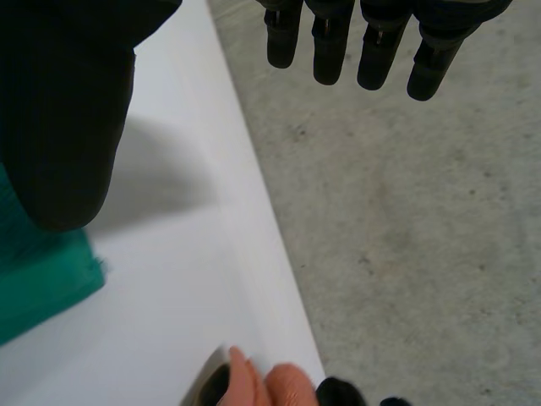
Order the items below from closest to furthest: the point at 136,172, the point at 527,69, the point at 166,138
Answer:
the point at 136,172
the point at 166,138
the point at 527,69

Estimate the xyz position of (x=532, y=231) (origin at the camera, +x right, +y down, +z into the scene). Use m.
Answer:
(0.329, 0.038, 0.409)

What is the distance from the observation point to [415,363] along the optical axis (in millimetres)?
466

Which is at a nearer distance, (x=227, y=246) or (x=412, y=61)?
(x=227, y=246)

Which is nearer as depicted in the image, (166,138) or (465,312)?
(166,138)

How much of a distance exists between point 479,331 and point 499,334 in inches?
0.88

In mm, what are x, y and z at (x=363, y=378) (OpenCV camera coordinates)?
(141, 264, 490)

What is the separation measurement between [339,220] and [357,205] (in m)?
0.032

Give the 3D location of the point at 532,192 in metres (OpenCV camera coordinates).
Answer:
(0.325, -0.010, 0.405)

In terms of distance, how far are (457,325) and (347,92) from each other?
349 mm

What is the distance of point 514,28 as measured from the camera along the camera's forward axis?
395 millimetres

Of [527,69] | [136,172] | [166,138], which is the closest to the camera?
[136,172]

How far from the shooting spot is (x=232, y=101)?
0.475 metres

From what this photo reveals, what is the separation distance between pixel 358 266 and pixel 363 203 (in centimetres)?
9.1

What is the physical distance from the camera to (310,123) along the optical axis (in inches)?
18.75

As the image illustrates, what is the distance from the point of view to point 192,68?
36.8cm

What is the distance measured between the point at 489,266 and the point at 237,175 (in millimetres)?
344

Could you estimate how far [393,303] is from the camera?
1.531 ft

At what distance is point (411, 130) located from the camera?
0.439m

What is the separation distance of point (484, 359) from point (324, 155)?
0.348m

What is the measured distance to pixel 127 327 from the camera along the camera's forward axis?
0.585 ft

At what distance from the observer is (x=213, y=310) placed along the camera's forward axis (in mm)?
262

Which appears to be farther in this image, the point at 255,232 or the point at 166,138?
the point at 255,232
